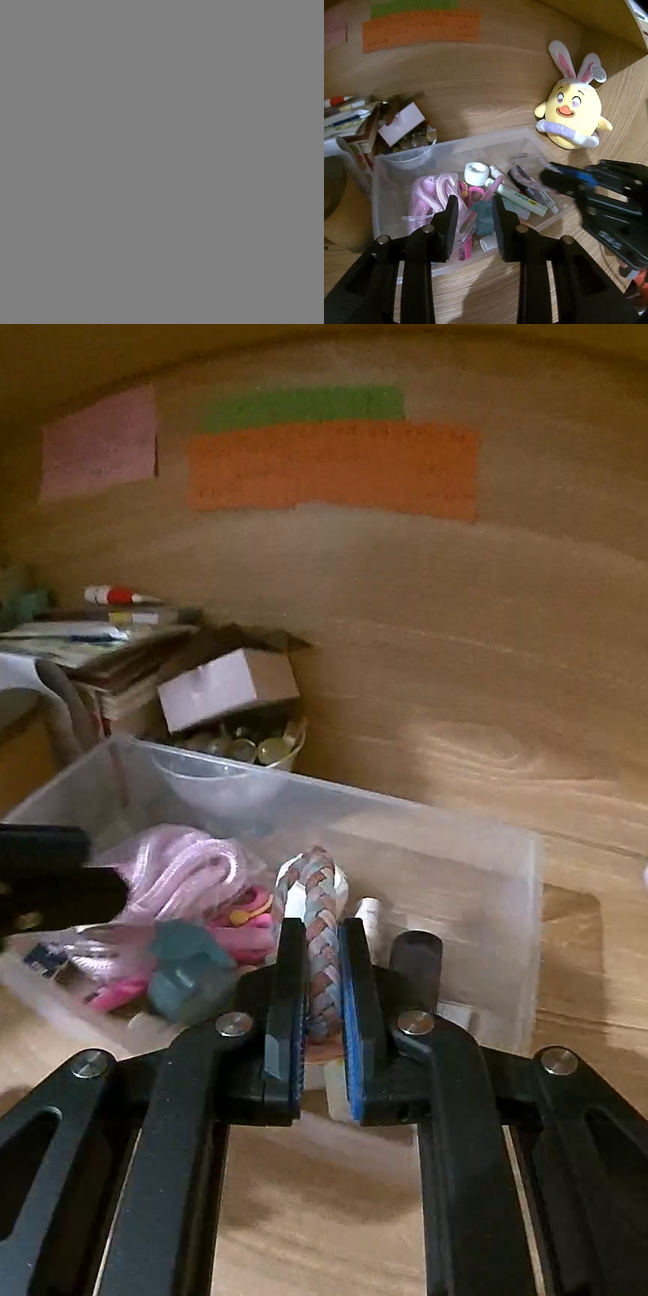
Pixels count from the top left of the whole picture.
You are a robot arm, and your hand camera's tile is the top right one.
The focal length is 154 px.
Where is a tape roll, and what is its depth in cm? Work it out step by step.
Location: (477, 171)
Endpoints: (464, 172), (488, 176)
Size in the image = √((488 − 464)² + (176 − 172)²) = 24 px
True size ≈ 3.9 cm
Distance from the camera = focal length × true size / size in the image = 154 × 3.9 / 24 = 25.0 cm
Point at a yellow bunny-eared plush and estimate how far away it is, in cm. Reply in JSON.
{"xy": [573, 119], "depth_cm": 28.4}
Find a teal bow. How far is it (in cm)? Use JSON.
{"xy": [483, 214], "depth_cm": 17.5}
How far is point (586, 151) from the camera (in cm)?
36.5
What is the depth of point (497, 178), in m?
0.235
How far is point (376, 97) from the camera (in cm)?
21.9
